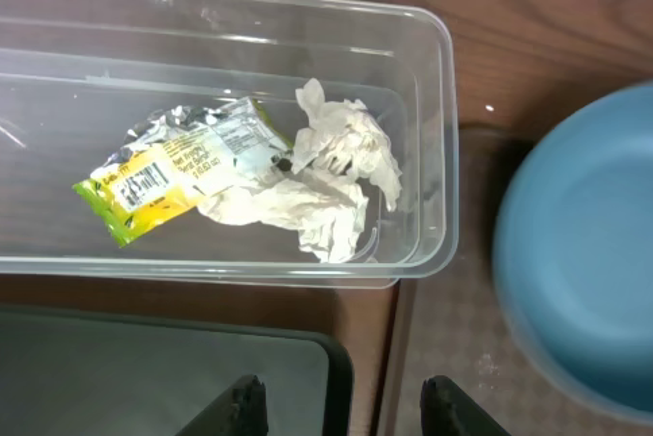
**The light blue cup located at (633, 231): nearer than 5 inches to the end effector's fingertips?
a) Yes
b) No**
b) No

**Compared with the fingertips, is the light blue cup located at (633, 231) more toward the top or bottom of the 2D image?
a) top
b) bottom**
a) top

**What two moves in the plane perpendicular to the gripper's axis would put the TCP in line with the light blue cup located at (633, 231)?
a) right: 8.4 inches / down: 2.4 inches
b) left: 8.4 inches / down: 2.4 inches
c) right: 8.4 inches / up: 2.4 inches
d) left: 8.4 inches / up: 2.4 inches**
a) right: 8.4 inches / down: 2.4 inches

